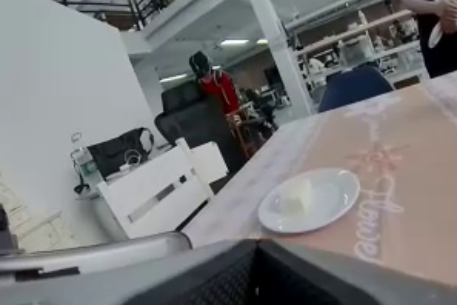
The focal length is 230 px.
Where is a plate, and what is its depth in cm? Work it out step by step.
Position in the image: (308, 199)
Edge pixels: (262, 224), (356, 177)
Apparent size = sqrt((356 - 262)^2 + (224 - 177)^2) = 105 px
Actual size ≈ 14.7 cm
Depth = focal length * actual size / apparent size = 230 * 14.7 / 105 = 32.2 cm
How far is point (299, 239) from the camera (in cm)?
24.9
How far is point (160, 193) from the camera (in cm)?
67.5
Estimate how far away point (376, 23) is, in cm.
256.6
